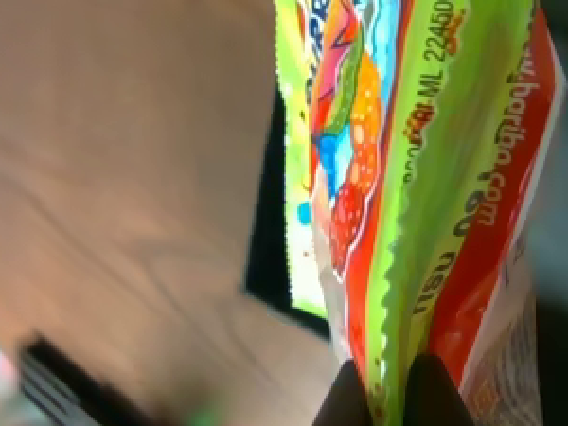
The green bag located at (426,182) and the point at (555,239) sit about 10 inches from each other.
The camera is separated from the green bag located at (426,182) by 3 inches.
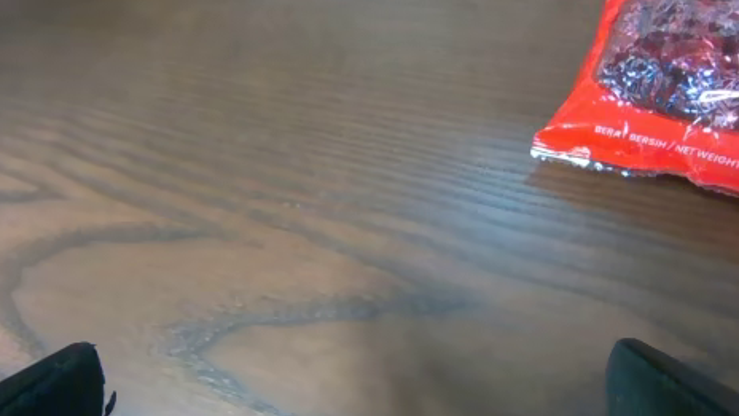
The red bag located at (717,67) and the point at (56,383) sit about 9 inches from each other.
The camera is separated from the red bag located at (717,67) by 7 inches.
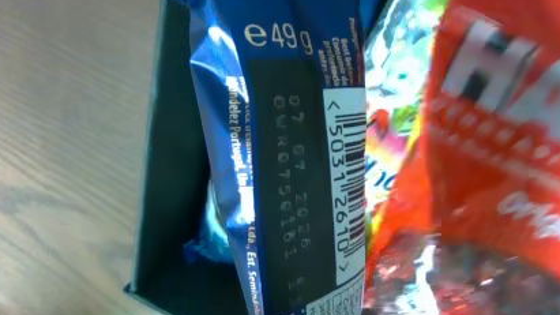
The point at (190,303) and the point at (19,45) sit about 8 inches from each other.
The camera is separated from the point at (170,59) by 6 inches.
